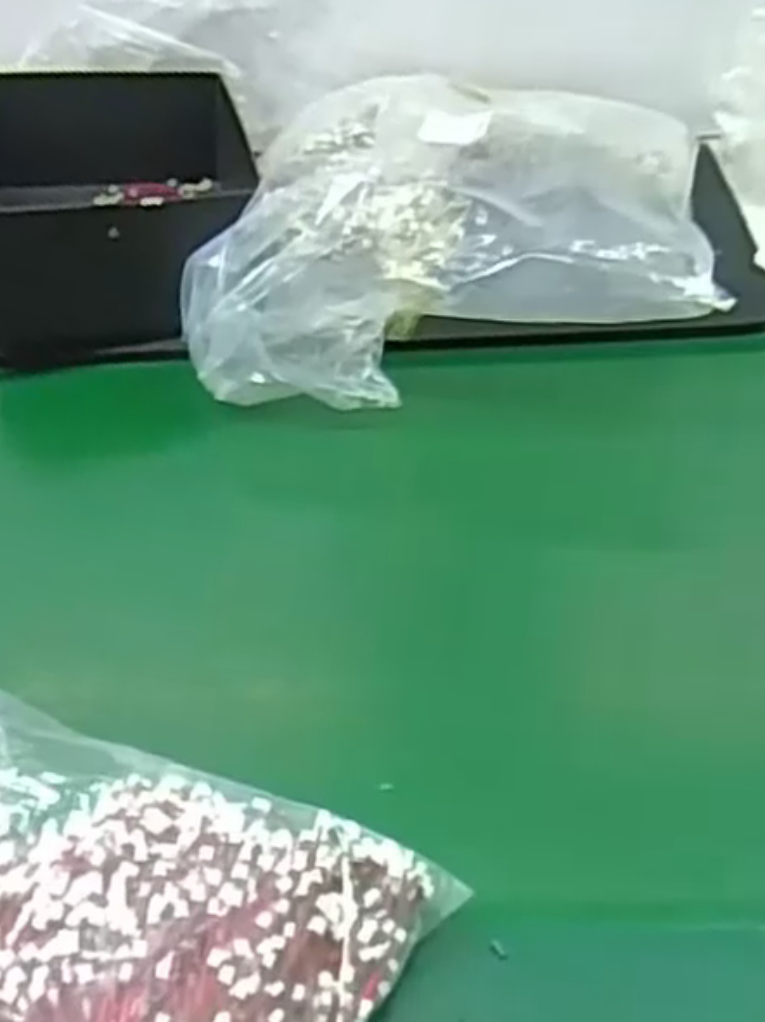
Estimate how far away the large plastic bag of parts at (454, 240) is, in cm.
72.6
